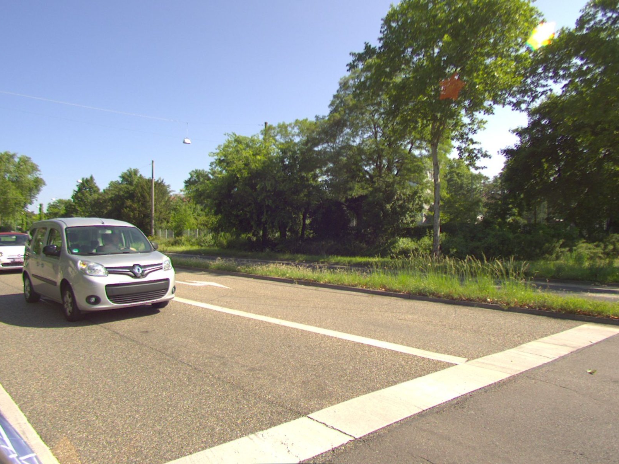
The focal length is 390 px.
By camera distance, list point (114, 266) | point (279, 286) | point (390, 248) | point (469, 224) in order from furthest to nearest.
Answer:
point (469, 224) → point (390, 248) → point (279, 286) → point (114, 266)

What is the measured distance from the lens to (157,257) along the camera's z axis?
758 cm

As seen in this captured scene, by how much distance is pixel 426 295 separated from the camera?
8.33 metres

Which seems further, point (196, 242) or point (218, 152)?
point (196, 242)

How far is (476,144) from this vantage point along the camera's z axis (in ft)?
64.0

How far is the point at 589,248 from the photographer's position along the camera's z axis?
67.7 ft

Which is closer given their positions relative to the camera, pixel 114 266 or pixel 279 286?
pixel 114 266

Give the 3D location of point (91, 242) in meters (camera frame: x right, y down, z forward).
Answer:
(-5.53, 0.25, 9.70)

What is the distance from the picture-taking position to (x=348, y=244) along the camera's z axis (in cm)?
2510

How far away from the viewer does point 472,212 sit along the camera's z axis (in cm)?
2656

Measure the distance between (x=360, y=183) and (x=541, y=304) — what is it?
63.6 ft

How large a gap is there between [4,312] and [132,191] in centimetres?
5418

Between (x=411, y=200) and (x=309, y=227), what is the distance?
9.05m

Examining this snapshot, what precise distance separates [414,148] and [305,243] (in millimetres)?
10950

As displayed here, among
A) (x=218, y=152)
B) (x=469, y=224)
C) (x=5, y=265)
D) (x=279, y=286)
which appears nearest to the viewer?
(x=279, y=286)

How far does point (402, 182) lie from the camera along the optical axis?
23203mm

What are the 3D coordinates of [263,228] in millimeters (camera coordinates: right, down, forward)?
(-3333, -269, 27766)

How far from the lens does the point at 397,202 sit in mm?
23208

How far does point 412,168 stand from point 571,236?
32.9 feet

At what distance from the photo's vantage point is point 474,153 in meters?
19.5

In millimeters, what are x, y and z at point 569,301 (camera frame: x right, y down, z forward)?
(4451, 1160, 6705)

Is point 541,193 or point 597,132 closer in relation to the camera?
point 597,132

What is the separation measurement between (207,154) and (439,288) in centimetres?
2099
